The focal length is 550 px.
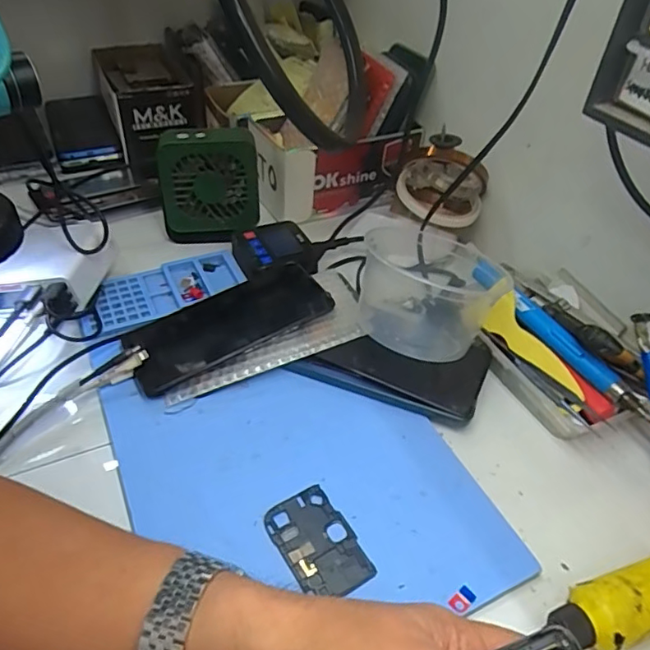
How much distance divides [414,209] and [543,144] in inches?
5.16

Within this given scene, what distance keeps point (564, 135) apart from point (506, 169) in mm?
64

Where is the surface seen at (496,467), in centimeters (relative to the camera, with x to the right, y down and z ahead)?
(12.6, 10.5, 40.4)

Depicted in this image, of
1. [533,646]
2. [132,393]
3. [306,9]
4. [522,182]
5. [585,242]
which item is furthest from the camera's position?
[306,9]

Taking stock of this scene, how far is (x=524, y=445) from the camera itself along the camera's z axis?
42.2cm

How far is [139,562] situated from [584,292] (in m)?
0.419

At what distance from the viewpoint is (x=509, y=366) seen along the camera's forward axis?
1.463 ft

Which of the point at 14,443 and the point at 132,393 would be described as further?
the point at 132,393

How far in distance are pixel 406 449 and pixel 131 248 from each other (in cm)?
34.9

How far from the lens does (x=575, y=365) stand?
0.428 metres

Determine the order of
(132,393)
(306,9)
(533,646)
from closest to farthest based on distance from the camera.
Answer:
(533,646)
(132,393)
(306,9)

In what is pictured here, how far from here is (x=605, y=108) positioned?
0.304 m

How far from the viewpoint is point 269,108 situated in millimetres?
629

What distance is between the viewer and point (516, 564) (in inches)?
13.60

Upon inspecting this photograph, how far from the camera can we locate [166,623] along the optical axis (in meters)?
0.233

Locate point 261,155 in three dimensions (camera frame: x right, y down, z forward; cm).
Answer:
(-6.8, -18.1, 58.1)

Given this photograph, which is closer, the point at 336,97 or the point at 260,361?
the point at 260,361

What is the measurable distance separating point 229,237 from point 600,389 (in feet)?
1.204

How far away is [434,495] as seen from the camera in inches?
14.79

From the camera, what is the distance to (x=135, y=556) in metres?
0.260

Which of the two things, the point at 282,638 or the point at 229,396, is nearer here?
the point at 282,638

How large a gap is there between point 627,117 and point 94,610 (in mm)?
360

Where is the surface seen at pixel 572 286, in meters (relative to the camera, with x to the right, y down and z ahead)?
(0.225, -0.035, 0.499)
